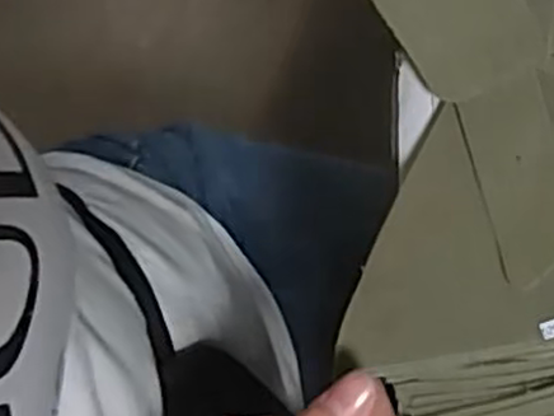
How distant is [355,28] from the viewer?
1202mm

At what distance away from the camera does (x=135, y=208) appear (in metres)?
0.444

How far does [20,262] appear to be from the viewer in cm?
23.1

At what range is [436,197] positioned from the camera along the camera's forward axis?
0.292 m

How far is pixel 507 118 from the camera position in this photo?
0.286 meters

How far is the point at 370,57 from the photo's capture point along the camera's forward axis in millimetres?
1204

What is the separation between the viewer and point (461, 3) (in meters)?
0.285

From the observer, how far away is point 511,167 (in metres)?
0.284

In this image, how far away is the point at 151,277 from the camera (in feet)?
1.335
